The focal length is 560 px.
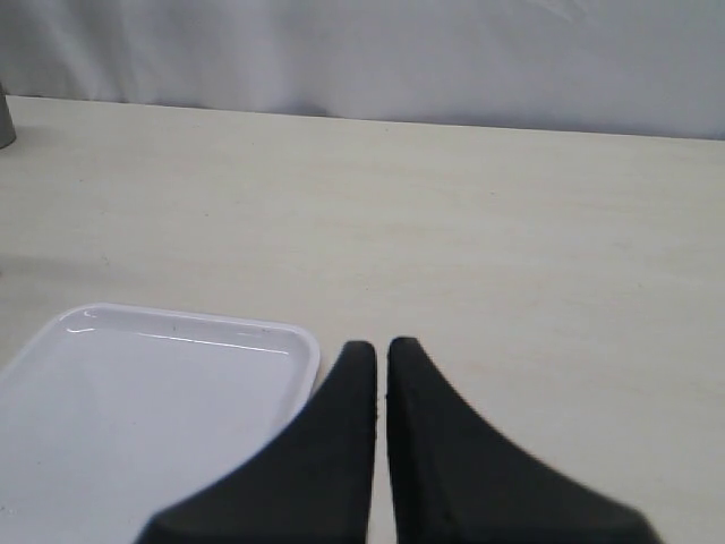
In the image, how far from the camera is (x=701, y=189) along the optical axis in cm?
56.6

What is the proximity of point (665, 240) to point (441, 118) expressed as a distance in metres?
0.326

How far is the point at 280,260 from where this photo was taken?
473 millimetres

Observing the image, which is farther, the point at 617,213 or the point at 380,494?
the point at 617,213

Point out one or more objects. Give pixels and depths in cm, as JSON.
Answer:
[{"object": "tray", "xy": [148, 385], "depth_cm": 36.2}]

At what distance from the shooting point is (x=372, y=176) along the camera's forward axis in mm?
600

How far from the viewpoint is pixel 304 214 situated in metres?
0.535

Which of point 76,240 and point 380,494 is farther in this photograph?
point 76,240

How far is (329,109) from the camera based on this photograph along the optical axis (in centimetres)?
74.4

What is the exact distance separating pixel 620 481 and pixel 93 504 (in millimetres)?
281

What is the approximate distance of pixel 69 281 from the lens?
0.453 meters

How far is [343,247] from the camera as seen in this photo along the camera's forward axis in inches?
19.20

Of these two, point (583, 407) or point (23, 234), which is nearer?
point (583, 407)

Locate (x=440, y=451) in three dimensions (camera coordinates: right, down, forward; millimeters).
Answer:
(10, 26, 72)

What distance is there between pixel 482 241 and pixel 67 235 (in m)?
0.373

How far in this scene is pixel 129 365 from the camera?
377mm

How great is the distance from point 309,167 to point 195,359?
297mm

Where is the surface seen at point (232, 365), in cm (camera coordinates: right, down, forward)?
(-8.6, 7.7, 37.5)
